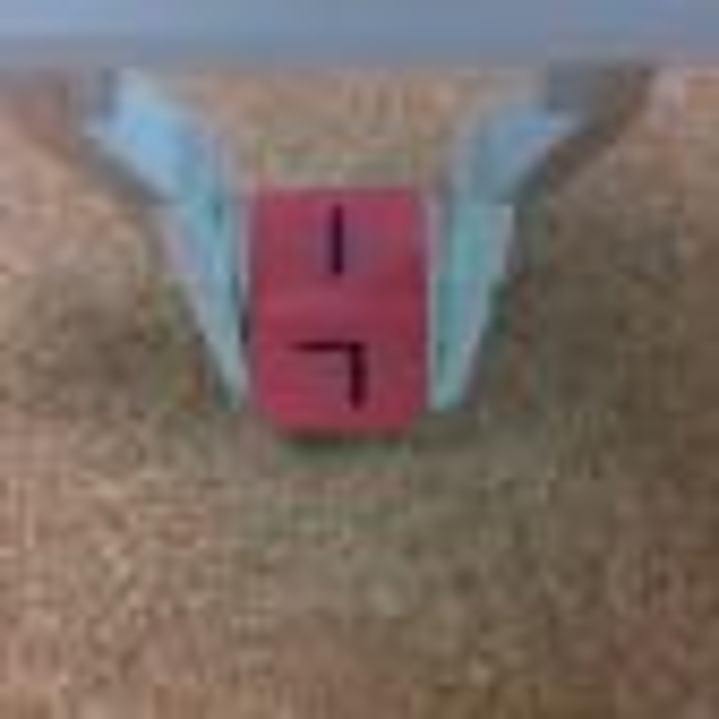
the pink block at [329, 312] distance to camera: 17.1 cm.
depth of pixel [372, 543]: 18.9 cm.
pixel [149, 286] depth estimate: 23.2 cm.
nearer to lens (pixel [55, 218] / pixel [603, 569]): Pixel [603, 569].
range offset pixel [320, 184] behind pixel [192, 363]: 4.2 cm.
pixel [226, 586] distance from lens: 18.2 cm.
